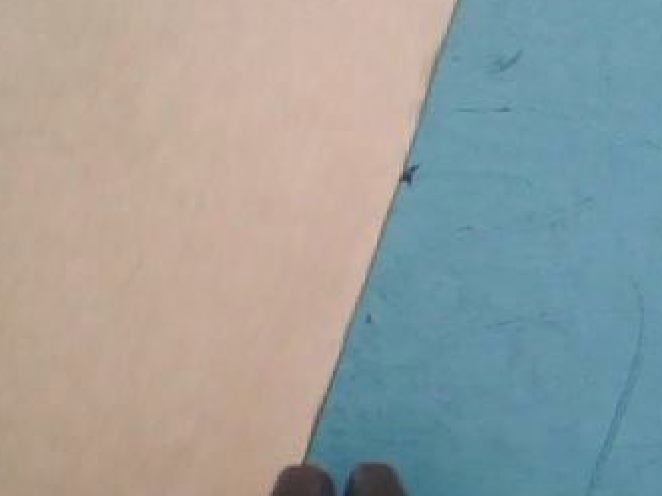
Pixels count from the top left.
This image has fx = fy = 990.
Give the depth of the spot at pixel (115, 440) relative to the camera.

19.6 cm

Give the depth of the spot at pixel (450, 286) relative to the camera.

20.4 cm

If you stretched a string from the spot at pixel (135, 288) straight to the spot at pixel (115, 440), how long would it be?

3.1 cm

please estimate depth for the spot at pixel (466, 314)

20.3 cm

